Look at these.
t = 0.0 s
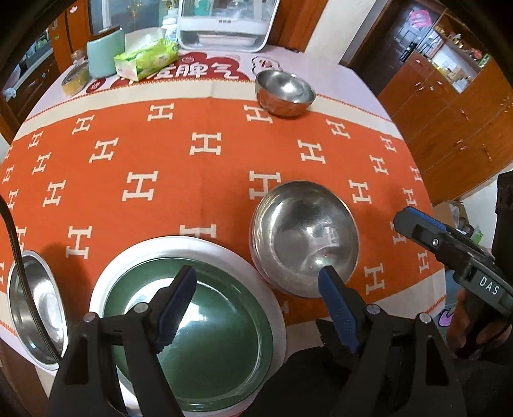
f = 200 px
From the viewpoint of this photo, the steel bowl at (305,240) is 21.6 centimeters away.
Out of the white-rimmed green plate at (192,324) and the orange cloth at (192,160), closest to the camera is the white-rimmed green plate.
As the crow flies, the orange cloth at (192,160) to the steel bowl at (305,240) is 18.4 centimeters.
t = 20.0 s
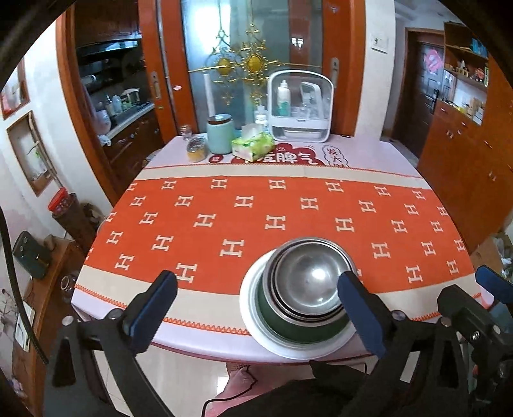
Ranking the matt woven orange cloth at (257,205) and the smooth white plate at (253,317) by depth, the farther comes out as the matt woven orange cloth.
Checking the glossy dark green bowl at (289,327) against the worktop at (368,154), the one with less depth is the glossy dark green bowl.
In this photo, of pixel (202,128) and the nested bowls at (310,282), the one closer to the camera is the nested bowls at (310,282).
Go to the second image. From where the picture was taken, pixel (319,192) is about 53.8 centimeters away.
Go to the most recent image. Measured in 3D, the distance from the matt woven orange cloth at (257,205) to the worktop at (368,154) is 56.6 centimeters.
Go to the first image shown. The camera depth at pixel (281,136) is 31.1 centimeters.
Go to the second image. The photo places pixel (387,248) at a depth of 39.2 centimeters.
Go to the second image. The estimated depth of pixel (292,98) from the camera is 67.0 centimeters.
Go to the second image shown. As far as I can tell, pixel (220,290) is 35.5 centimeters from the camera.
